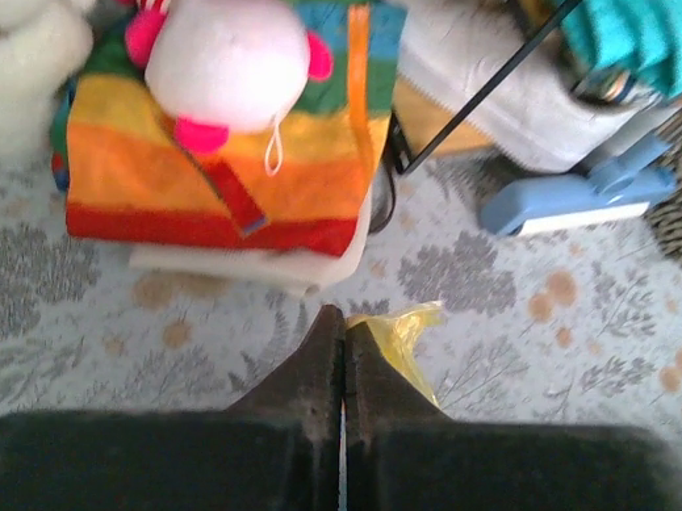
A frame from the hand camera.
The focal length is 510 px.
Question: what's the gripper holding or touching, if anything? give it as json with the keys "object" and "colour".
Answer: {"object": "crinkly piece of wrapper or plastic", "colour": "yellow"}

Question: Out of pixel (146, 311) and pixel (452, 251), which one is the farther away?
Answer: Pixel (452, 251).

Question: Kindly provide the distance between the rainbow bag @ (284, 196) and pixel (222, 174). [inches]
Answer: 2.0 inches.

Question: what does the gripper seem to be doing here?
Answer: it seems to be picking up or moving a crinkly yellow piece of wrapper or plastic.

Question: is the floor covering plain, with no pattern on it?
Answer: no, it has a floral pattern.

Question: If I'm looking through this camera, how far away is the rainbow bag @ (284, 196) (inches)?
Answer: 16.3 inches.

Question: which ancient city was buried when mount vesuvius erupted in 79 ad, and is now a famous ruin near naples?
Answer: that was pompeii.

Question: So is pixel (128, 153) further from the camera than 7 inches, would you say?
Answer: Yes.

